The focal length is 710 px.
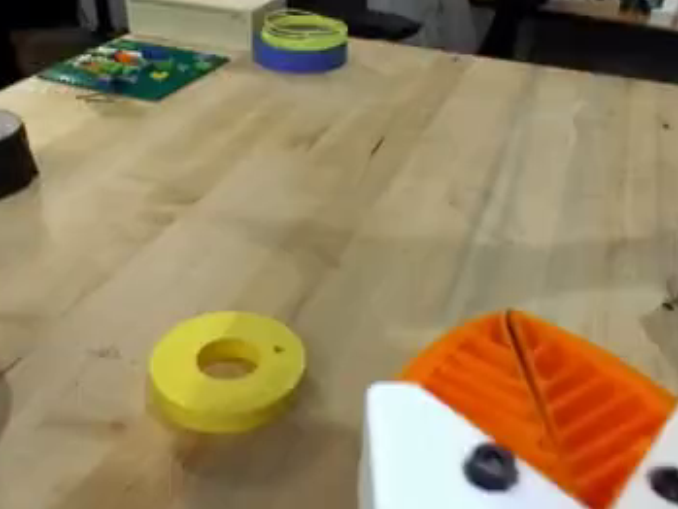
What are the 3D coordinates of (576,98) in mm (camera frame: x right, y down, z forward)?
(275, -181, 836)

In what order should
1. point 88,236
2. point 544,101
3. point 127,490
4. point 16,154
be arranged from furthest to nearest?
point 544,101, point 16,154, point 88,236, point 127,490

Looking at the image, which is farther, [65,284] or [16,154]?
[16,154]

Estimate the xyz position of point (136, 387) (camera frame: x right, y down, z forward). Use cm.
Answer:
(-11.6, 7.6, 40.1)

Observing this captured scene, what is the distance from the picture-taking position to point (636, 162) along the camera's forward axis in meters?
0.693

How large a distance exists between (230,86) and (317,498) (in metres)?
0.591

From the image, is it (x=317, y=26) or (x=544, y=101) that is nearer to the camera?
(x=544, y=101)

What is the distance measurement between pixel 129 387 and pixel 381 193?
297 mm

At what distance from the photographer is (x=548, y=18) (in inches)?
76.68

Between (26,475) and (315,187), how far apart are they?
1.142 feet

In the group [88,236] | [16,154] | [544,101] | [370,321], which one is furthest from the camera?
[544,101]

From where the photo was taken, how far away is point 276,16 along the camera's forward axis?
3.139 ft

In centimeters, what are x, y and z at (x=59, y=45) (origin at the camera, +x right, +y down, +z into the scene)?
(-91.5, -68.0, 235.0)

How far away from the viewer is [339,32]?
0.916 meters

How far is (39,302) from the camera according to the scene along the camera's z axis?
1.528ft

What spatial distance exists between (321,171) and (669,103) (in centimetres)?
45.4

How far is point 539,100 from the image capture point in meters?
0.824

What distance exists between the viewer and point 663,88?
0.883 metres

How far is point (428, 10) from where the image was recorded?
1593 mm

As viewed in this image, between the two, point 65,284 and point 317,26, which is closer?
point 65,284

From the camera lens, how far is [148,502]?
33.5 centimetres

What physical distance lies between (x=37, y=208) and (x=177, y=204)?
110 mm

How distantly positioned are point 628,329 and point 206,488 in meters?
0.292
